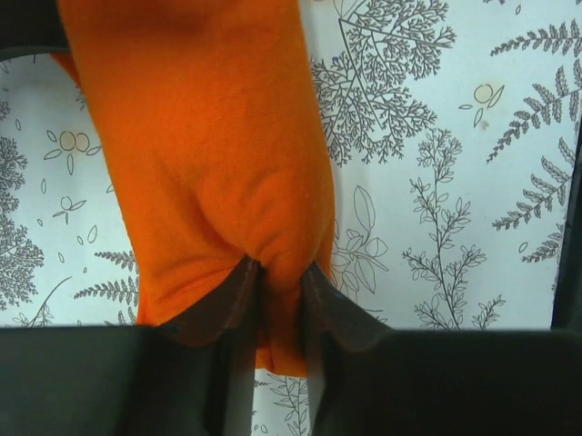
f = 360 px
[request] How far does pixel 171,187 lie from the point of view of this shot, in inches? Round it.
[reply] 5 in
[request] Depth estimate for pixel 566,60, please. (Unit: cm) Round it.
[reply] 14 cm
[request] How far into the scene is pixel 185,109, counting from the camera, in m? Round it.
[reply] 0.12 m
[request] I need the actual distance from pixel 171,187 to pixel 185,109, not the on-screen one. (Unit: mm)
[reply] 28 mm
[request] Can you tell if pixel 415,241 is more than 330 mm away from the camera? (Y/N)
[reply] N
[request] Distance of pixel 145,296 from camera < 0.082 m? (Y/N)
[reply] N
